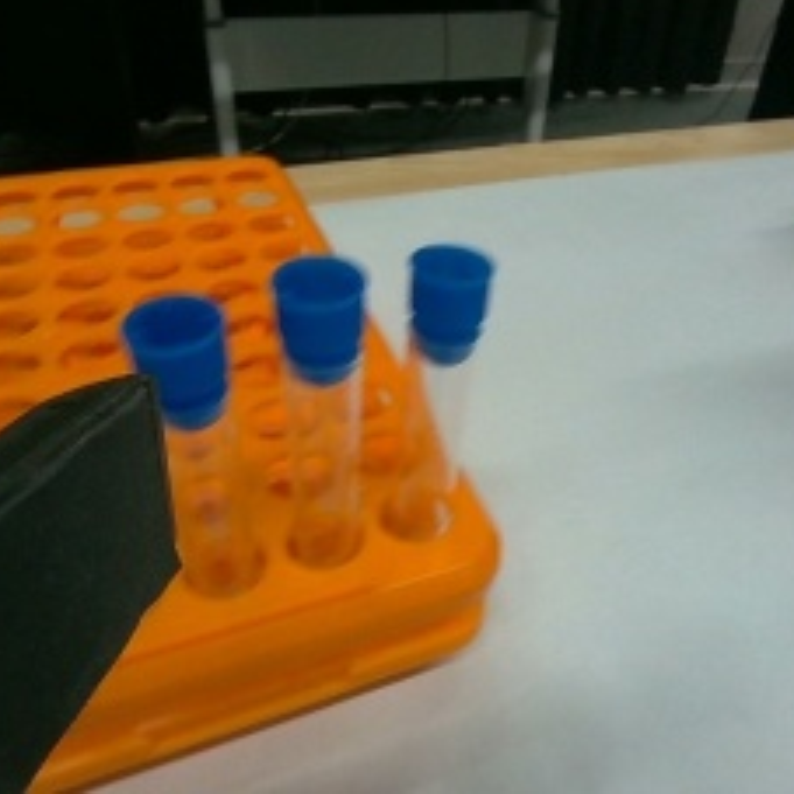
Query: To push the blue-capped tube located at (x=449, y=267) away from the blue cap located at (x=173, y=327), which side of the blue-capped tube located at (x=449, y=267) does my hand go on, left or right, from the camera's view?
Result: left
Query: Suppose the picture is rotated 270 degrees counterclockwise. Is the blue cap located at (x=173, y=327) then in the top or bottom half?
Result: top
